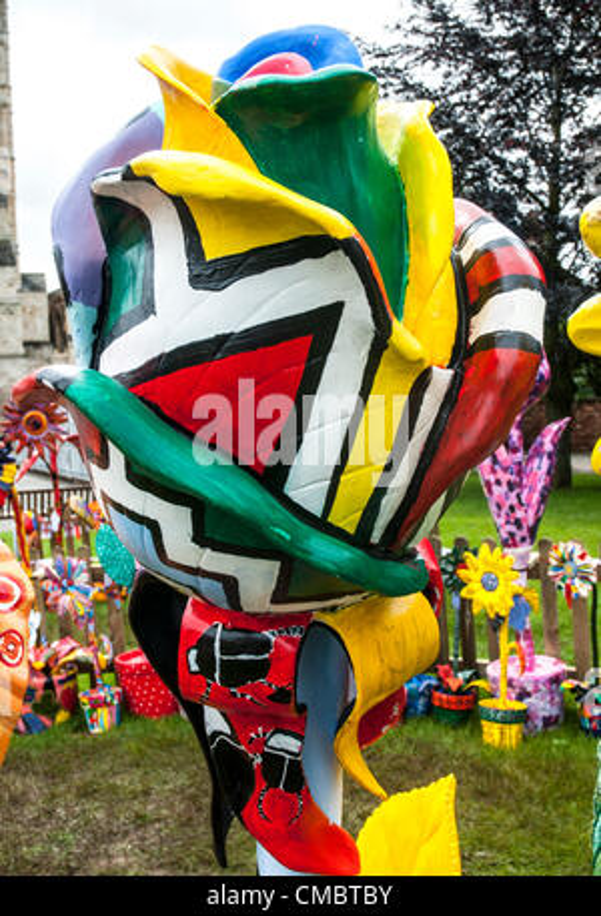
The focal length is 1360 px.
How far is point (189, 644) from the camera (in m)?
2.452
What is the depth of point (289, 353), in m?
2.189
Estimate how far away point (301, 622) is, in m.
2.403
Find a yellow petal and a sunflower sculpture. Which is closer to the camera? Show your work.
Yellow petal: at (425, 223), depth ≈ 227.0 cm
Sunflower sculpture: at (497, 610), depth ≈ 459.8 cm
Compare the depths: 227.0 < 459.8
Answer: yellow petal
